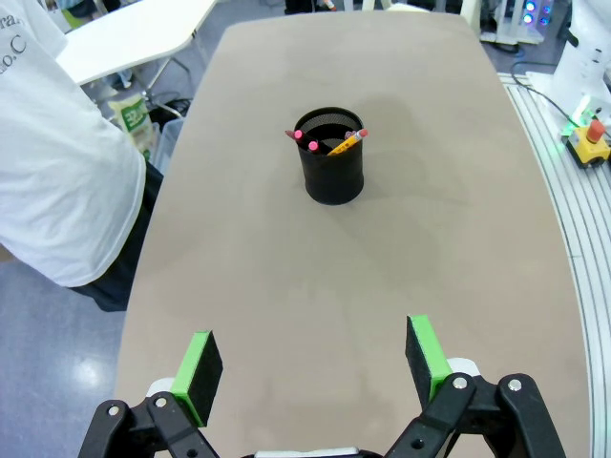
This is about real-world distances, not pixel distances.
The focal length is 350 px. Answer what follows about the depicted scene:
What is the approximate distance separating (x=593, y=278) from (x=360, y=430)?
0.507 metres

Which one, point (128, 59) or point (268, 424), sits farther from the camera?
point (128, 59)

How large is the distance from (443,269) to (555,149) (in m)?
0.499

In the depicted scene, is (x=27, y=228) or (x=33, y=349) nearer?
(x=27, y=228)

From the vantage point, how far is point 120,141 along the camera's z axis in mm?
600

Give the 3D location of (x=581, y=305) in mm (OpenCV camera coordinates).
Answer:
(475, 121, 463)

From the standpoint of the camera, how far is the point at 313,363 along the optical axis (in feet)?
1.217

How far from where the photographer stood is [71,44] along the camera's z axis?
3.351 feet

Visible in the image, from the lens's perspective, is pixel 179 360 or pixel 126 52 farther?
pixel 126 52

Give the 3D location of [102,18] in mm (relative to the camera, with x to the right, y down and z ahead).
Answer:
(-890, -940, 1090)

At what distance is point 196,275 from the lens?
0.442 meters

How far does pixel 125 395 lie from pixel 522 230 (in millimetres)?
569

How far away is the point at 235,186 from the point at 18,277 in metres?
2.167

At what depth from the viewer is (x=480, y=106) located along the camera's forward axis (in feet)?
1.709

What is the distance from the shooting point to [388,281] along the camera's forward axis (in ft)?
1.325

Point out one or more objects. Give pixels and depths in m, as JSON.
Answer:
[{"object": "yellow pencil", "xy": [346, 143], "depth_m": 0.362}]

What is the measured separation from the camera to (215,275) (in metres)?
0.439

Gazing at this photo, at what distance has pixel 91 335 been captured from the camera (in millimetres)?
1441
